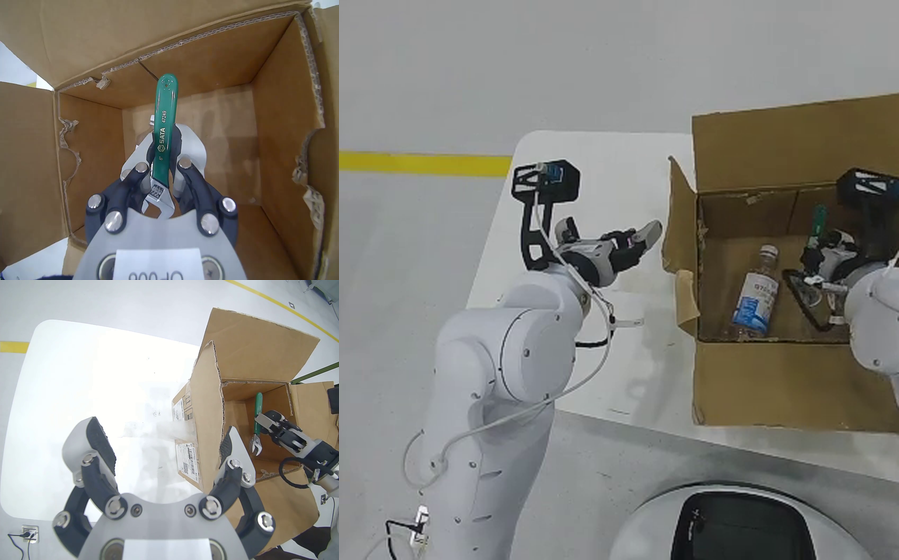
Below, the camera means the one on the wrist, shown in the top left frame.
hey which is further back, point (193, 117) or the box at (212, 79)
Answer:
point (193, 117)
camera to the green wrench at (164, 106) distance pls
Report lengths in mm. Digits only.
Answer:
116
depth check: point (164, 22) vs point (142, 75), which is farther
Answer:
point (142, 75)
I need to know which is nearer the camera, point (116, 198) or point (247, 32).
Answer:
point (116, 198)
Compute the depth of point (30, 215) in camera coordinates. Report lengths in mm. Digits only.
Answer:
149
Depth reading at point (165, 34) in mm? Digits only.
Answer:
112
